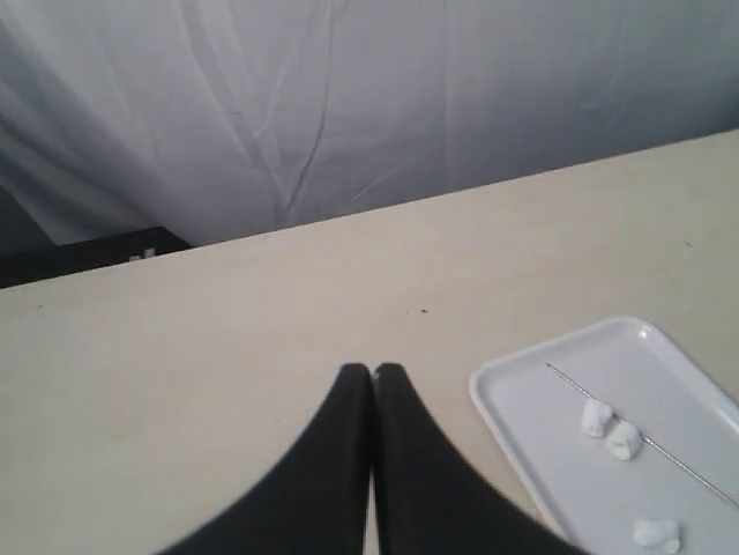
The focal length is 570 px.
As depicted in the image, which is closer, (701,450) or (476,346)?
(701,450)

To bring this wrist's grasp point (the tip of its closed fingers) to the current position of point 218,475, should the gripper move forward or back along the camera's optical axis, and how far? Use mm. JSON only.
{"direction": "forward", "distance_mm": 337}

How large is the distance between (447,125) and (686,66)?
0.366 metres

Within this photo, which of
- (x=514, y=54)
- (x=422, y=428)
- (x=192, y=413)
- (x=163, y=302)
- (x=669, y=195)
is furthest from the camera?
(x=514, y=54)

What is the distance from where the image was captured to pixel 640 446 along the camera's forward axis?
0.451 m

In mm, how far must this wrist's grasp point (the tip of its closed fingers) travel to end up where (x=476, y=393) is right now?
388

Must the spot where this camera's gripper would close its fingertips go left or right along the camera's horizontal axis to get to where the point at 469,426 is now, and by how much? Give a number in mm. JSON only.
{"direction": "right", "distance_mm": 83}

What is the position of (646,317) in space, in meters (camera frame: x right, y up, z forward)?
(0.266, -0.063, 0.548)

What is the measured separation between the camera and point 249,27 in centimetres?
66.0

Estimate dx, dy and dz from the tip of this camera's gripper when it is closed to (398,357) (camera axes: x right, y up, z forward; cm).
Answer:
(2.8, -6.8, 41.1)

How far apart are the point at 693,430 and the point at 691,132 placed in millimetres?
653

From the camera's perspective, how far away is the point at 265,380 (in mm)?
522

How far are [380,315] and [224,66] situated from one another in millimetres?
357

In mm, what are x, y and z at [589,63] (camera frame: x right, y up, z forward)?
(310, 262, 800)

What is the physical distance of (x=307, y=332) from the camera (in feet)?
1.843

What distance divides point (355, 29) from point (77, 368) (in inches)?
18.97

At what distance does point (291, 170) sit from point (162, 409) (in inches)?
15.50

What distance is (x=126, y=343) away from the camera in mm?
565

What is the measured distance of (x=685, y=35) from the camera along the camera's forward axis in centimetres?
80.4

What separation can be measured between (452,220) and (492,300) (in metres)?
0.135

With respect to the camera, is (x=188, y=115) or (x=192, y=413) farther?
(x=188, y=115)

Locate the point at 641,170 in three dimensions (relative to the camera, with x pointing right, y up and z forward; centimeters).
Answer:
(34.6, 10.2, 72.5)

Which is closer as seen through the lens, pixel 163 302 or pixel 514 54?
pixel 163 302

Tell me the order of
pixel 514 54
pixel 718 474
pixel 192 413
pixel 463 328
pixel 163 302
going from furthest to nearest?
pixel 514 54 → pixel 163 302 → pixel 463 328 → pixel 192 413 → pixel 718 474

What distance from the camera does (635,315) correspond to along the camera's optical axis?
55.0 cm

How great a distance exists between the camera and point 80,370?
545 mm

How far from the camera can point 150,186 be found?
0.788 m
